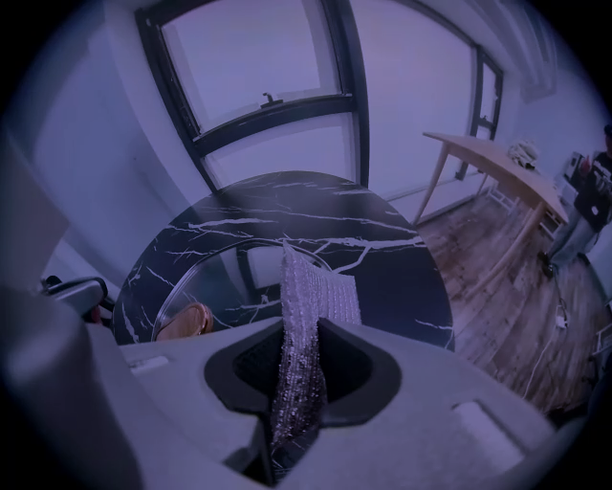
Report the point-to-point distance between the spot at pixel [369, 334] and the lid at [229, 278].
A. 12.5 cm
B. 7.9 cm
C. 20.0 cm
C. 20.0 cm
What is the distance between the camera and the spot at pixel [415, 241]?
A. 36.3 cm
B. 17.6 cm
B. 17.6 cm
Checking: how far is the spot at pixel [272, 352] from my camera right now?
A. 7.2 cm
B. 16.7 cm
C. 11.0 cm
A. 7.2 cm
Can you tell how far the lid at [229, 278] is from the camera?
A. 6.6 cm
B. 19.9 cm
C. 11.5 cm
B. 19.9 cm
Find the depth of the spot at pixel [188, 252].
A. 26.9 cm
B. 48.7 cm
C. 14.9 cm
A. 26.9 cm
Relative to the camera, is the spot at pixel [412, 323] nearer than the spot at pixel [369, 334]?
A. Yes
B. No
B. No
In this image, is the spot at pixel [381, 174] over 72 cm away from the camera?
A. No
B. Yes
B. Yes
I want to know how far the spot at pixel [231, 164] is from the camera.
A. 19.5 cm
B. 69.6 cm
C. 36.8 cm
B. 69.6 cm
